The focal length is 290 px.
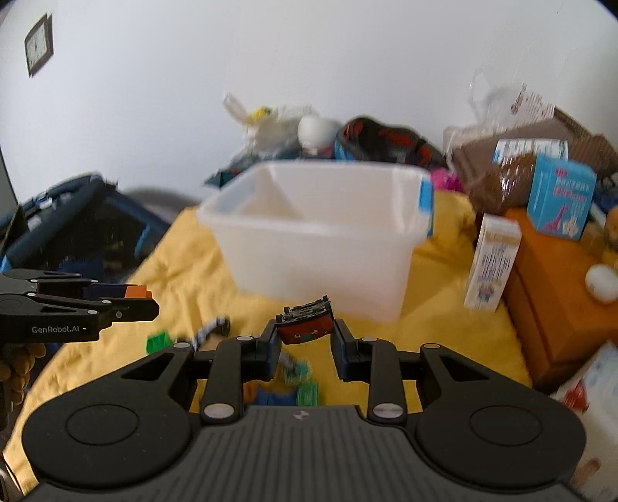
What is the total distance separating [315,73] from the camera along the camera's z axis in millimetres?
616

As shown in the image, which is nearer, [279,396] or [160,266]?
[279,396]

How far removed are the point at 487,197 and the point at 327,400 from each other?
0.345m

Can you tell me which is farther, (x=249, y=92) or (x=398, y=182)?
(x=249, y=92)

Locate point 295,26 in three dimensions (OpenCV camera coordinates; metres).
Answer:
(-0.031, -0.584, 0.545)

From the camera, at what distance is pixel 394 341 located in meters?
0.306

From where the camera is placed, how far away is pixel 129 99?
2.477ft

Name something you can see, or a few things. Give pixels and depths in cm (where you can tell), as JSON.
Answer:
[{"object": "white container", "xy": [320, 235], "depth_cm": 26.7}, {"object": "milk carton", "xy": [491, 266], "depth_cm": 29.1}, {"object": "clock", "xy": [38, 45]}, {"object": "orange box", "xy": [548, 285], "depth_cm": 22.7}]

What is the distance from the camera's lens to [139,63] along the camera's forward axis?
2.181 feet

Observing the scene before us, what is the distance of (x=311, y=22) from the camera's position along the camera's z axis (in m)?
0.529

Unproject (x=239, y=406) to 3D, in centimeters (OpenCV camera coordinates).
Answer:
(-1.6, 3.4, 5.9)

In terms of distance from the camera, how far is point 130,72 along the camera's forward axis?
68.6cm

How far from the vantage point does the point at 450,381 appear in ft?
0.213

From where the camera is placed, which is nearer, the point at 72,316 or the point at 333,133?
the point at 72,316

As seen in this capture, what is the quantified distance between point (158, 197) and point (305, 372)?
3.297 ft

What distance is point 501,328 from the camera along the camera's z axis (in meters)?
0.286

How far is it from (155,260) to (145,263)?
2.8cm

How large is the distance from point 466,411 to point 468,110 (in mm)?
731
